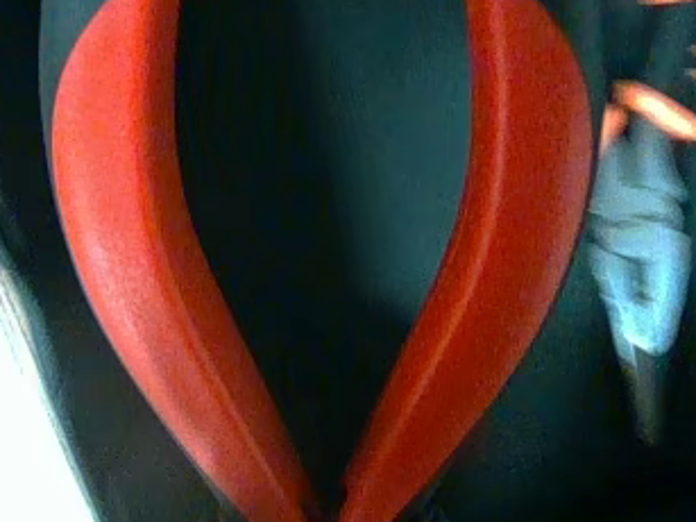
Prompt: Pick the nearer of the spot at pixel (189, 330) and the spot at pixel (622, 107). Use a full sentence.
Response: Depth-wise, of the spot at pixel (189, 330) and the spot at pixel (622, 107), the nearer is the spot at pixel (189, 330).

Prompt: Report the depth value at the spot at pixel (329, 69). Use a full sentence.
Response: The z-distance from the camera to the spot at pixel (329, 69) is 0.162 metres.

Prompt: How far from the camera would you say the spot at pixel (522, 164) is? Use a full sentence.
Response: The range from the camera to the spot at pixel (522, 164) is 0.071 metres.

Prompt: Checking: how far is the spot at pixel (350, 282) from the spot at pixel (329, 69)? Use a full sentence.
Response: The real-world distance between the spot at pixel (350, 282) and the spot at pixel (329, 69) is approximately 0.051 metres.

Prompt: Camera-to-spot at pixel (366, 19) range? Use a full sentence.
Response: From where the picture was taken, the spot at pixel (366, 19) is about 0.158 metres away.

